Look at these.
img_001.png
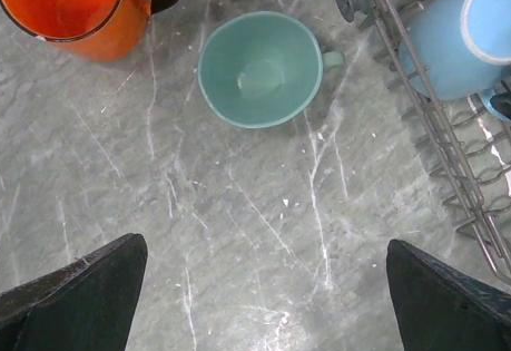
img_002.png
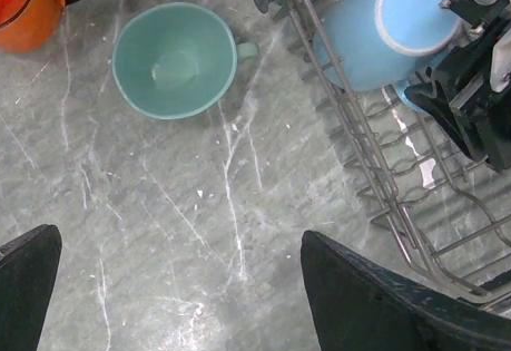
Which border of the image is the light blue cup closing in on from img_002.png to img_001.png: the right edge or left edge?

right edge

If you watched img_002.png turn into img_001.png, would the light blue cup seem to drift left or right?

right

